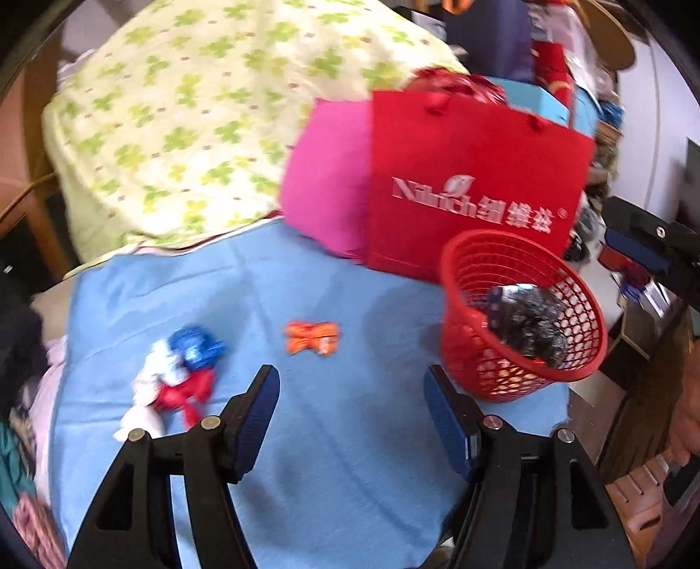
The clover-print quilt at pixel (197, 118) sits 27 in from the camera.
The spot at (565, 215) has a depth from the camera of 12 in.
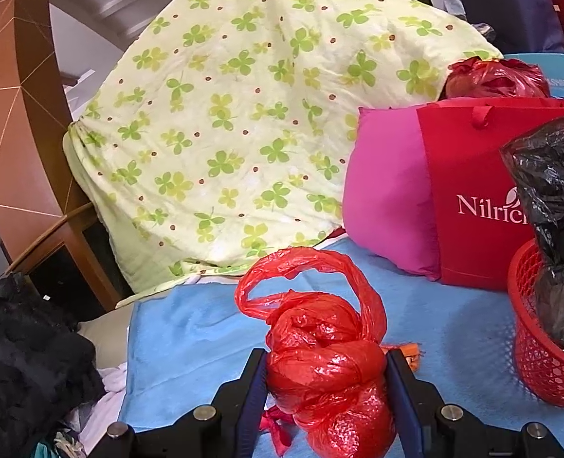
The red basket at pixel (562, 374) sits 7 in from the camera.
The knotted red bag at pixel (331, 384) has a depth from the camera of 4 in.
